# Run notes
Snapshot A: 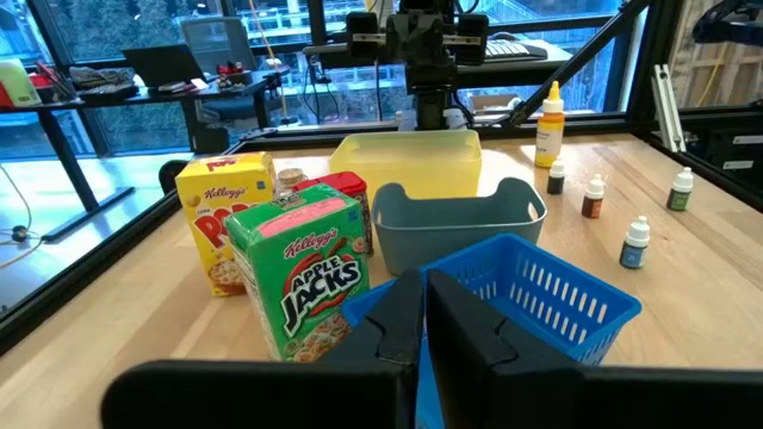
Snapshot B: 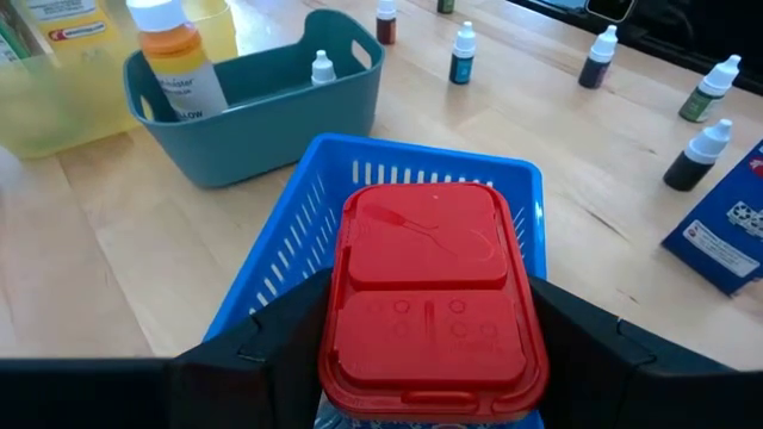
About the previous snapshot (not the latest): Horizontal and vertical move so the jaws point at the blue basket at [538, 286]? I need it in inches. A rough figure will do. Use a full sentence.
The in-plane displacement between the gripper axis and the blue basket at [538, 286] amounts to 4 in to the right and 4 in down.
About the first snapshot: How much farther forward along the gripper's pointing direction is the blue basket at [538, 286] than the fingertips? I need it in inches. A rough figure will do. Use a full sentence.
In the gripper's forward direction, the gap from the tips to the blue basket at [538, 286] measures 6 in.
